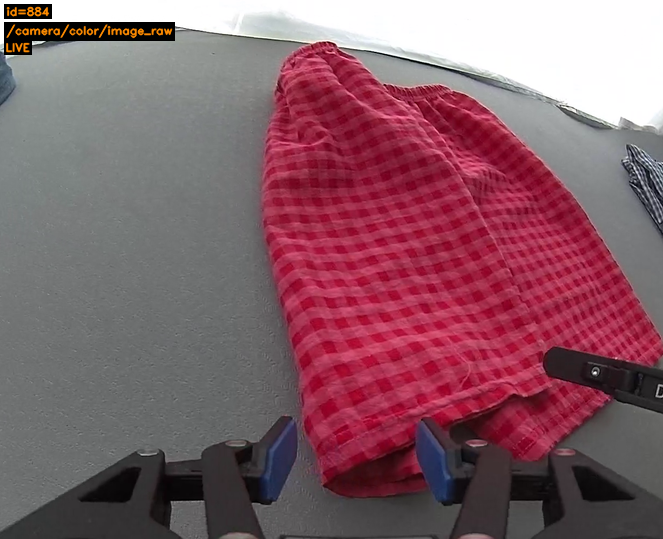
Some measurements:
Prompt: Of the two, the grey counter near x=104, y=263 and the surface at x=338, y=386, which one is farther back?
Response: grey counter near x=104, y=263

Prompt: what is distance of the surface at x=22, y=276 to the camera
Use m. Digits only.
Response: 0.206

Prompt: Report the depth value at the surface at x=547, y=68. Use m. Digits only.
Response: 0.571

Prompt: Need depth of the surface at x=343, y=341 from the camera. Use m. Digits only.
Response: 0.211

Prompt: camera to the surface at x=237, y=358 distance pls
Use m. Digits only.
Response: 0.213

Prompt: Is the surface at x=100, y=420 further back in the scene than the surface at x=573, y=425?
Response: no

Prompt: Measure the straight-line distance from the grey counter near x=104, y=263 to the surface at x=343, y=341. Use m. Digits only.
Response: 0.158

